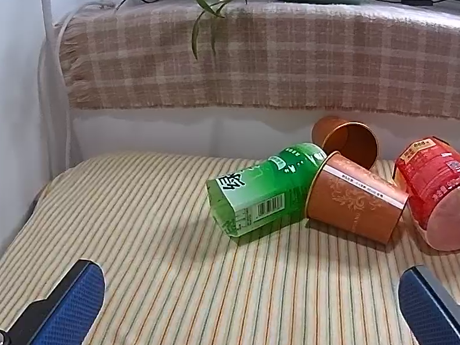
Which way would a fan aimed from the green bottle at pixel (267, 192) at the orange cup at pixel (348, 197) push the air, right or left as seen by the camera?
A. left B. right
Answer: B
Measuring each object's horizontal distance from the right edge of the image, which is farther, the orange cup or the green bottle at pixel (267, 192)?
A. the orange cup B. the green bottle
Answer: B
